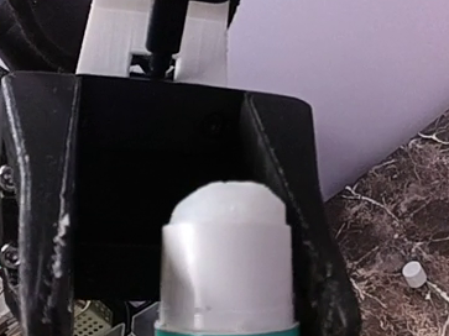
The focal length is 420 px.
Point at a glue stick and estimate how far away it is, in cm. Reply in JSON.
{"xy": [226, 326], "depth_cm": 5.6}
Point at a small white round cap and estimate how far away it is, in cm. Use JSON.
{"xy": [413, 271], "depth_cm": 44.3}
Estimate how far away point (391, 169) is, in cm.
66.7
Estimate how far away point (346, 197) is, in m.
0.689
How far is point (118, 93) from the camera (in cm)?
11.1
